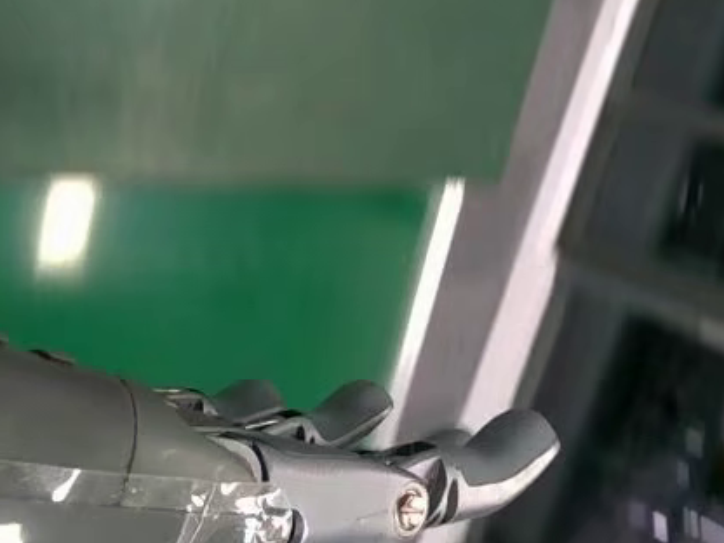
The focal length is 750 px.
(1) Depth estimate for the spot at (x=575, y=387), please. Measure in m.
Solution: 3.041 metres, roughly.
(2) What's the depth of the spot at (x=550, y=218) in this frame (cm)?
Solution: Its depth is about 280.3 centimetres.
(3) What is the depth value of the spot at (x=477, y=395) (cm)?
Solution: The depth is 296.1 centimetres.
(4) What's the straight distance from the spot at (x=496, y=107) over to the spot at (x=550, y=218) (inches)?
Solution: 88.7 inches
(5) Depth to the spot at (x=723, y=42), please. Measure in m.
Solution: Somewhere near 2.588 metres.
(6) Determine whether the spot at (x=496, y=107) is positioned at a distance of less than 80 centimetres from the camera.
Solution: yep
